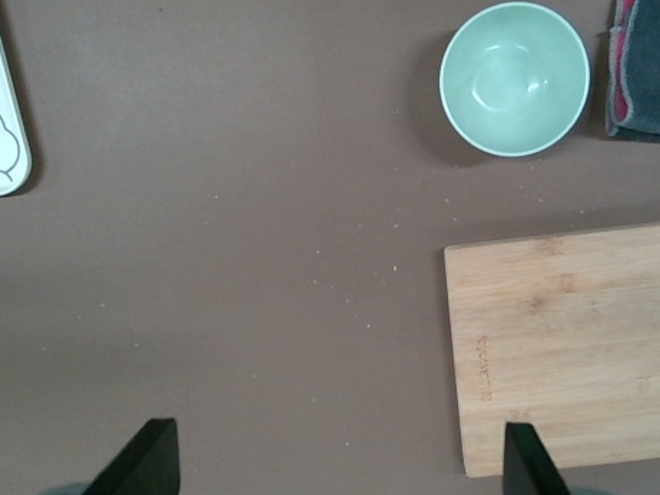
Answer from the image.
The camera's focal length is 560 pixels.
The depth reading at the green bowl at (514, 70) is forty-seven centimetres.
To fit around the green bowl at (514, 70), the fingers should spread twelve centimetres.
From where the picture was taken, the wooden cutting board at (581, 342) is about fifty-two centimetres away.
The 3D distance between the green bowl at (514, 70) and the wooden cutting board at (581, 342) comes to twenty-six centimetres.
